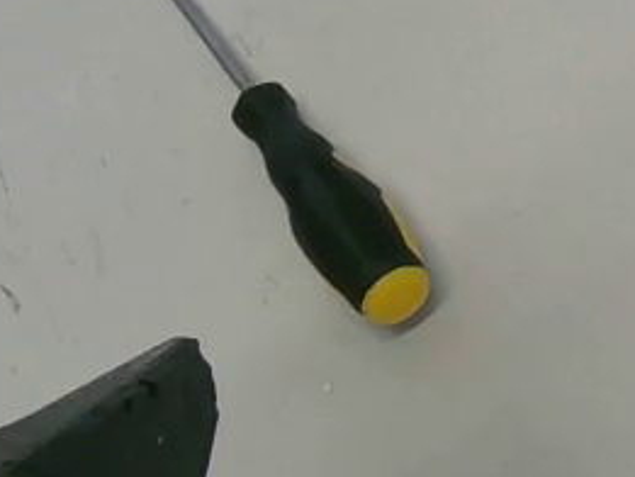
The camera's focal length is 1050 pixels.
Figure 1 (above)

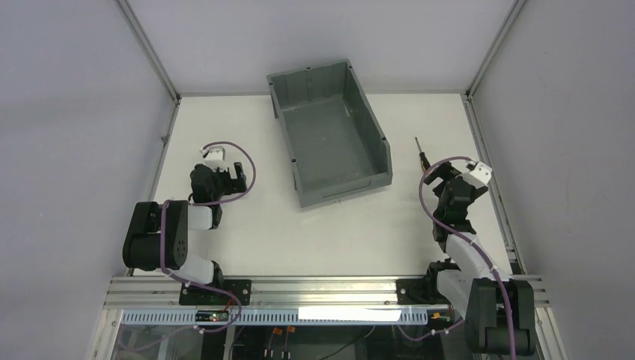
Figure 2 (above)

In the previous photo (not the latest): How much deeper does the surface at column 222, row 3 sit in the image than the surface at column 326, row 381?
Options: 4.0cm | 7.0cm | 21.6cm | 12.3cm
7.0cm
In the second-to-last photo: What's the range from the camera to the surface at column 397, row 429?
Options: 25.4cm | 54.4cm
25.4cm
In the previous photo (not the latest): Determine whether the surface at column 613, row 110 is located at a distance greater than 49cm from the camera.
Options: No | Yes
No
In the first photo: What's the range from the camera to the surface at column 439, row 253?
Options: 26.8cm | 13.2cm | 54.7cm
26.8cm
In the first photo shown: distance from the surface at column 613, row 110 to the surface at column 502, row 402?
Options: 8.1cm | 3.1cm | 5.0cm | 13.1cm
8.1cm
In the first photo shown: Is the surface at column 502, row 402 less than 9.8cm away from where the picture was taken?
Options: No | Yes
No
